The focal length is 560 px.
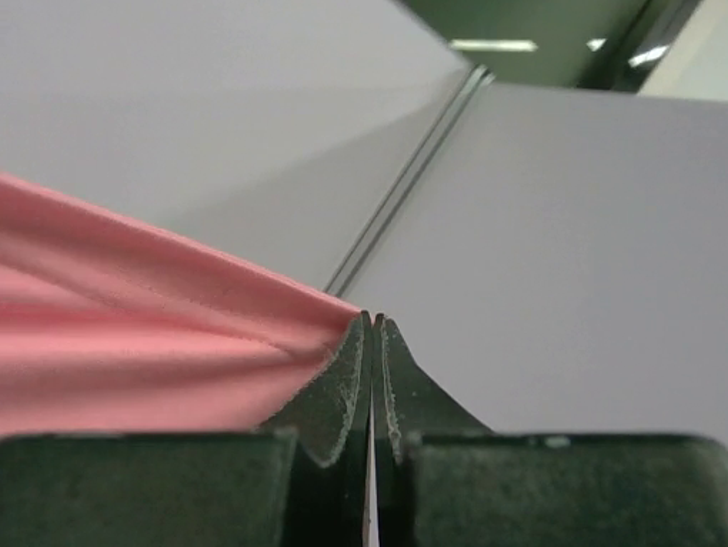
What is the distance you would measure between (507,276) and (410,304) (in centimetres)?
14.7

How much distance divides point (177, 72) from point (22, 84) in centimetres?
15.9

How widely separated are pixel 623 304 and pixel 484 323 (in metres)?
0.160

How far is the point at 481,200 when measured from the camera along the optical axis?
76.1 cm

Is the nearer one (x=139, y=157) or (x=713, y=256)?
(x=713, y=256)

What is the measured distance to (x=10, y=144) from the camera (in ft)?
1.908

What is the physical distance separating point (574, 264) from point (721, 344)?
174 mm

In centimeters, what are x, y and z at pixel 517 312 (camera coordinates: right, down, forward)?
(17.4, 4.3, 63.1)

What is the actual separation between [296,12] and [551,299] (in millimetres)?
472

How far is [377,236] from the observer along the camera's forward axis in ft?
2.885

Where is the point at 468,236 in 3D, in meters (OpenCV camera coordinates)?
(0.141, -0.050, 0.744)

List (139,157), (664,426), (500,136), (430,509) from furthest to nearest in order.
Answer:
1. (500,136)
2. (139,157)
3. (664,426)
4. (430,509)

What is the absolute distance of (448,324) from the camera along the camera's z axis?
692 mm

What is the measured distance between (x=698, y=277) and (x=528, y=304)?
0.175 m

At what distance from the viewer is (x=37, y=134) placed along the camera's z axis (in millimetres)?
592

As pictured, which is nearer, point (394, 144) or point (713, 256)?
point (713, 256)

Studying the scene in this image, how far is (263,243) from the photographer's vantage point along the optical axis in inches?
31.15

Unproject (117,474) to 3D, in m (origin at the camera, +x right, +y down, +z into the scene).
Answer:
(-0.014, 0.012, 0.034)

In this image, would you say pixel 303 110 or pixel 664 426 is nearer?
pixel 664 426

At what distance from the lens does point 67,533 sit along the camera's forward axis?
3.2 centimetres

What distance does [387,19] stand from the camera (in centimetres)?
77.1

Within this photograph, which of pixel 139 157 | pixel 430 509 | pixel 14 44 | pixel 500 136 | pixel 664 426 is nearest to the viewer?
pixel 430 509

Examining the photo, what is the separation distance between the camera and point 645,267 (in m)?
0.550
